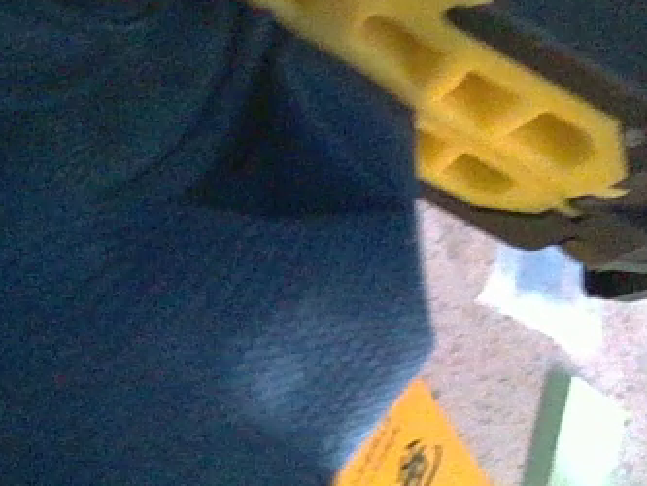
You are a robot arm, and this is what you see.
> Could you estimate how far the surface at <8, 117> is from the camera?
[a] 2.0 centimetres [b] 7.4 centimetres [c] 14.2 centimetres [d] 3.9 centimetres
b
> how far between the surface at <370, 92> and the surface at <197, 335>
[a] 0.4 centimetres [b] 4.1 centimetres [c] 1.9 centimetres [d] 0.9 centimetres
b
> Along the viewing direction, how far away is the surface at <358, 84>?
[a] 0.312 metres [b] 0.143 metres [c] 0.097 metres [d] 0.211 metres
c
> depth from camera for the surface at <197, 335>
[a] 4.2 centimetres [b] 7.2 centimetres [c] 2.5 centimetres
b
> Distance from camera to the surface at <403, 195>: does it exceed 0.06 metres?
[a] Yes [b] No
a
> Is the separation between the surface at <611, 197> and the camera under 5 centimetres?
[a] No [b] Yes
a
